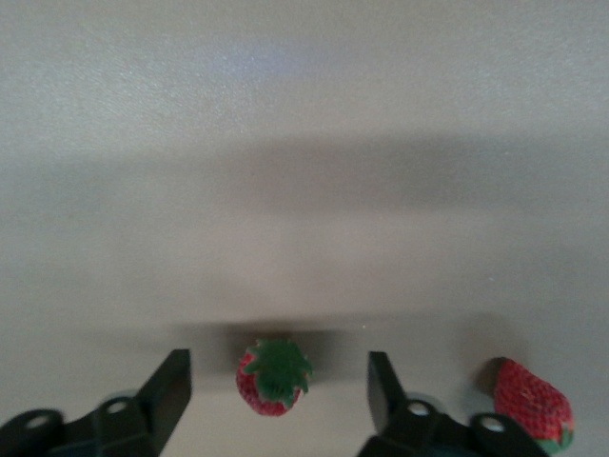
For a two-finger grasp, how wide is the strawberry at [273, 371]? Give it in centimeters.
About 3.0 cm
